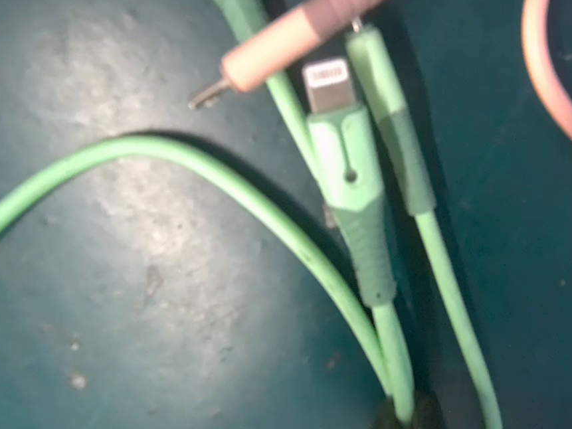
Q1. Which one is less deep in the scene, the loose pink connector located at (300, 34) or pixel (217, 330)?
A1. The loose pink connector located at (300, 34) is in front.

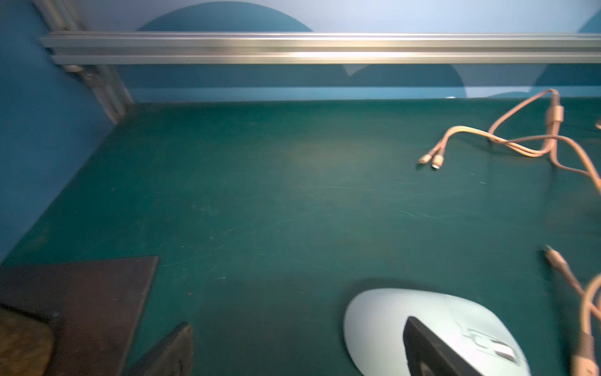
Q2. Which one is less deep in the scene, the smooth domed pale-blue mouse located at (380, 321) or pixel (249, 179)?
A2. The smooth domed pale-blue mouse located at (380, 321) is in front.

